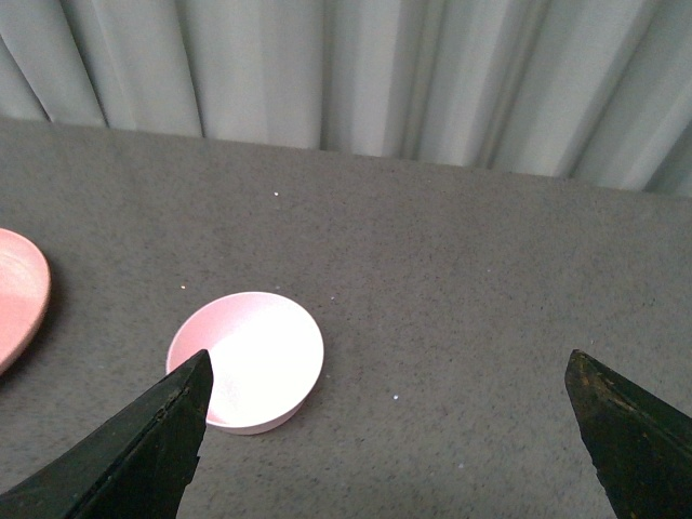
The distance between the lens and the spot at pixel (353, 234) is 51.2 centimetres.
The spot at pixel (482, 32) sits 51.3 centimetres from the camera.
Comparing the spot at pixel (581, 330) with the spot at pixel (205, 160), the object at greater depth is the spot at pixel (205, 160).
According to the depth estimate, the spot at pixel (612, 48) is 50.1 centimetres from the camera.
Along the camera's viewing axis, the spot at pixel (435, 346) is 40.8 centimetres out.
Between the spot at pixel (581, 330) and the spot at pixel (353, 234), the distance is 26.4 centimetres.
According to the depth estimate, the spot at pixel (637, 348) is 42.3 centimetres from the camera.
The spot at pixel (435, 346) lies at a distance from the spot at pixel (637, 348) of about 20.5 centimetres.
